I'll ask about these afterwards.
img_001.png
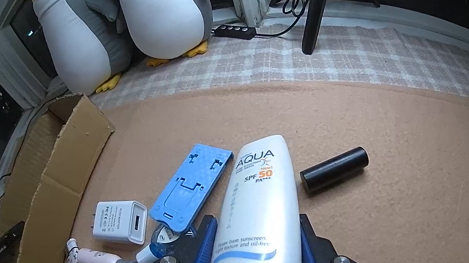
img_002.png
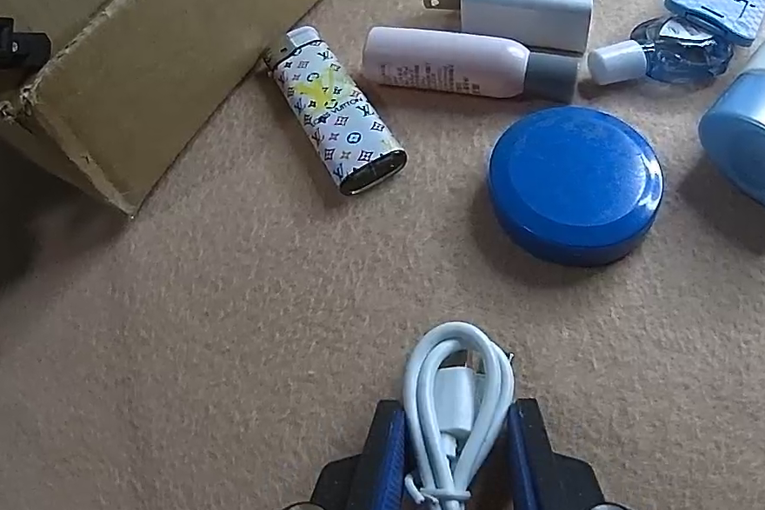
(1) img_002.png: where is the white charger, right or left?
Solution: right
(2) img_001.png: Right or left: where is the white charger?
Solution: left
